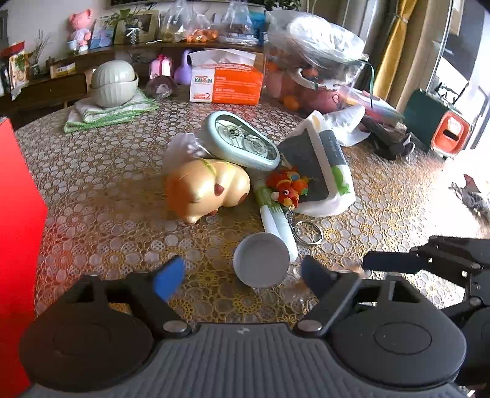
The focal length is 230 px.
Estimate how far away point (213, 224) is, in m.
0.196
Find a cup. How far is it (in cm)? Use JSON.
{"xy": [261, 260], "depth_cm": 15.2}
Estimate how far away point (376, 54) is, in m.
1.098
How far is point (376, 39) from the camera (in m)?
1.056
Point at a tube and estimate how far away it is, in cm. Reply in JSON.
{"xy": [277, 221], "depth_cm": 18.4}
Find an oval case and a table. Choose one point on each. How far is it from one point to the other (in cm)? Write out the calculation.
Oval case: at (240, 139), depth ≈ 20.2 cm
Table: at (101, 190), depth ≈ 20.4 cm
Difference across the image ≈ 15.0 cm
Depth difference = 20.4 − 20.2 = 0.2 cm
Distance = √(difference across the image² + depth difference²) = √(15.0² + 0.2²) = 15.0 cm
